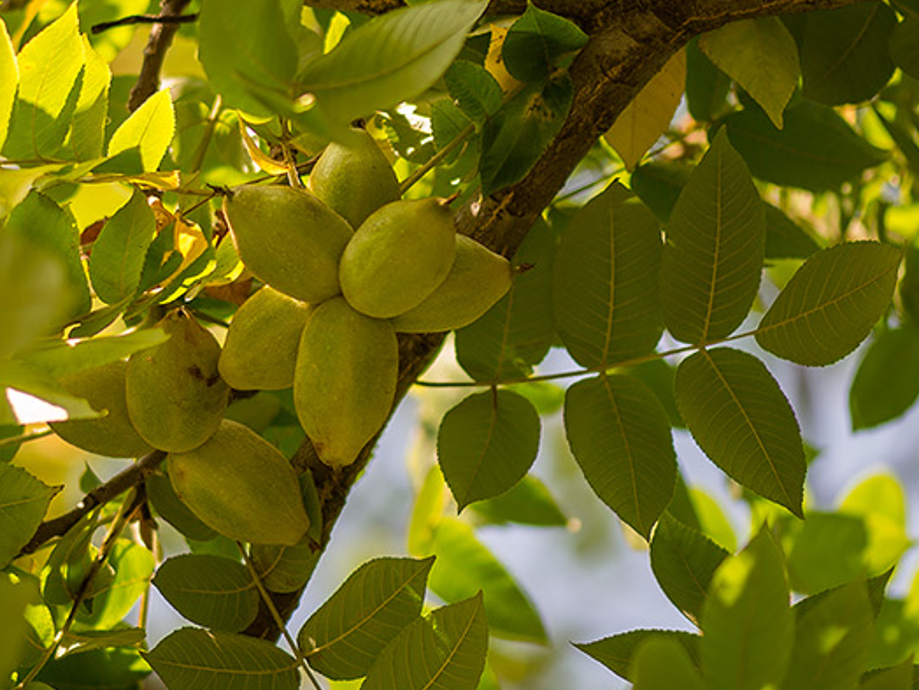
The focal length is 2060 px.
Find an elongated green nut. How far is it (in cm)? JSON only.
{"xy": [346, 380], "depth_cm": 62.1}
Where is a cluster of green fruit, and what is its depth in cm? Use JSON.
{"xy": [292, 341], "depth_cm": 63.9}
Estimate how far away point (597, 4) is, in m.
0.685
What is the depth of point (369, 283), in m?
0.604
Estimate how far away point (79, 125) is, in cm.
70.6
